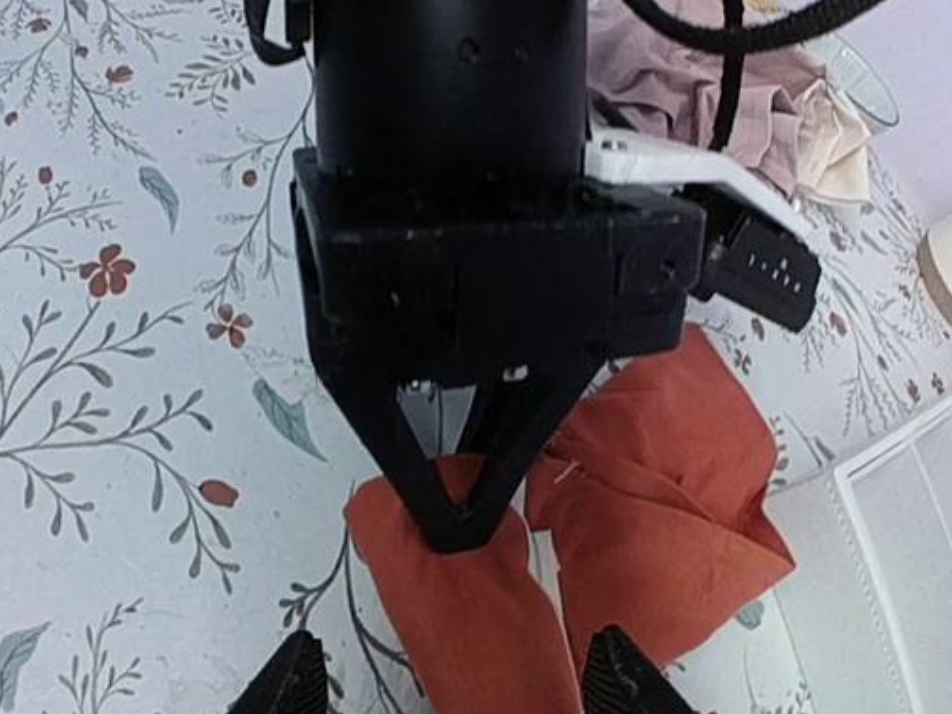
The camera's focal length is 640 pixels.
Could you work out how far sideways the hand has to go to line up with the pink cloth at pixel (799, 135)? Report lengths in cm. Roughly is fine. right: 20 cm
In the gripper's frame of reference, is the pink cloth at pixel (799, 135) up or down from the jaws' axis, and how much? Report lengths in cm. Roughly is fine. up: 5 cm
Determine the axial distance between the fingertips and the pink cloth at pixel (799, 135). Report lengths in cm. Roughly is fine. approximately 28 cm
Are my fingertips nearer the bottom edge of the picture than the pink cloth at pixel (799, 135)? yes
